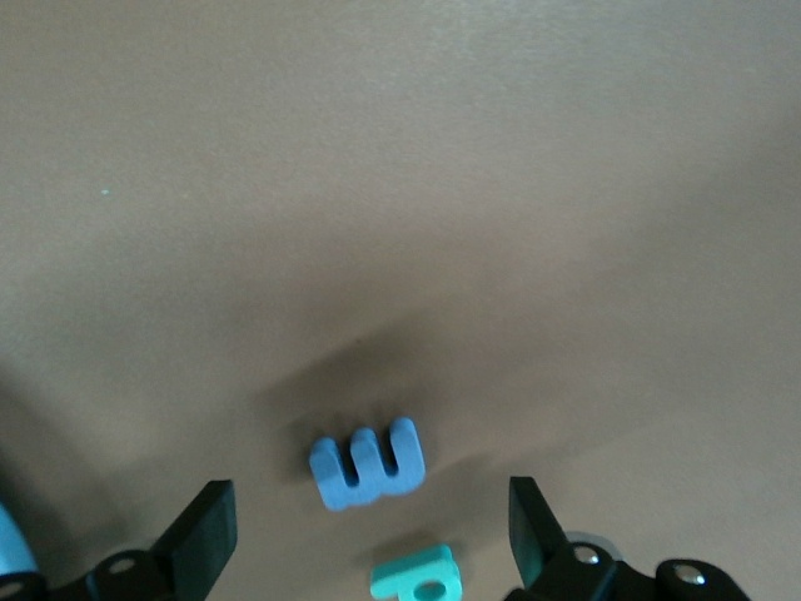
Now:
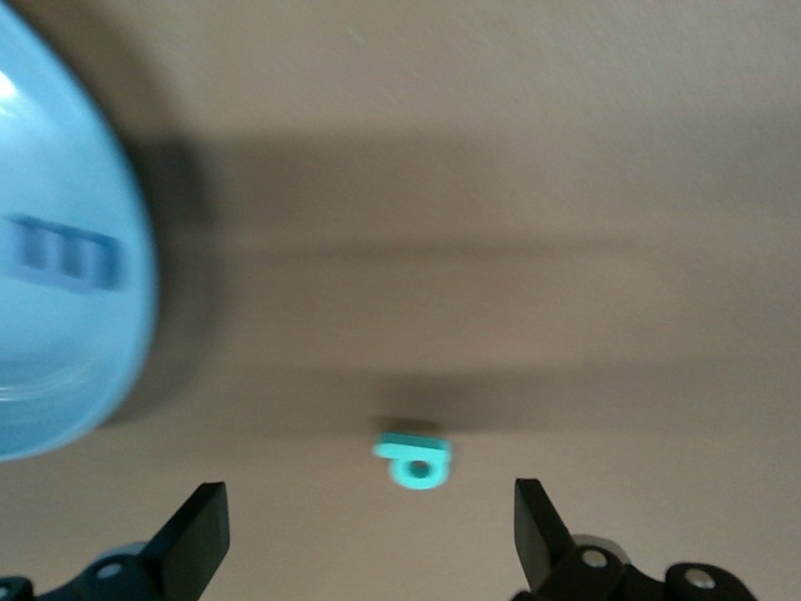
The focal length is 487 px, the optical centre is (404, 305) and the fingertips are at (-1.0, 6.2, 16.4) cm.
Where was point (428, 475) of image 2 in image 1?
[442, 594]
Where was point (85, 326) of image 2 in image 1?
out of view
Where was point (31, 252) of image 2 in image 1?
out of view
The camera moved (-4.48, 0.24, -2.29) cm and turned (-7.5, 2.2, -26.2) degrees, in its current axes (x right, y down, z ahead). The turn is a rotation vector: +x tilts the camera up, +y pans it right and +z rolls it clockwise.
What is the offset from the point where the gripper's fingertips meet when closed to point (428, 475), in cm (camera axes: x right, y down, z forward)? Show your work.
In image 1: (442, 594)
Lens distortion: small
With the camera's turn undone = (442, 594) rotated by (7.5, -2.2, 26.2) degrees = (312, 500)
Disparity in x = 312 − 428 = -116 px
Pixels from centre = 312 − 404 = -92 px
Depth = (focal length × move right − pixels from centre × move ahead) ÷ disparity = (487 × (-4.48) − (-92) × (-2.29)) ÷ (-116) = (-2181.76 − 210.68) ÷ (-116) = -2392.44 ÷ (-116) = 20.6 cm
Right of the camera = (x − centre x) × depth ÷ focal length = (428 − 404) × 20.6 ÷ 487 = 1.0 cm
Down from the camera = (y − centre y) × depth ÷ focal length = (475 − 305) × 20.6 ÷ 487 = 7.2 cm
Offset = (right, down, depth) − fingertips = (1.0, 7.2, 20.6) − (-1.0, 6.2, 16.4) = (2.0, 1.0, 4.2) cm
Between the fingers? no
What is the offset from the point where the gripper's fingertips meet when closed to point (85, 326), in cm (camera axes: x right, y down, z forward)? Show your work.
In image 1: out of view, so can't triangulate
Estimated depth ≈ 19.2 cm
Right of the camera = (x − centre x) × depth ÷ focal length = (85 − 404) × 19.2 ÷ 487 = -12.6 cm
Down from the camera = (y − centre y) × depth ÷ focal length = (326 − 305) × 19.2 ÷ 487 = 0.8 cm
Offset = (right, down, depth) − fingertips = (-12.6, 0.8, 19.2) − (-1.0, 6.2, 16.4) = (-11.6, -5.4, 2.8) cm
Between the fingers? no
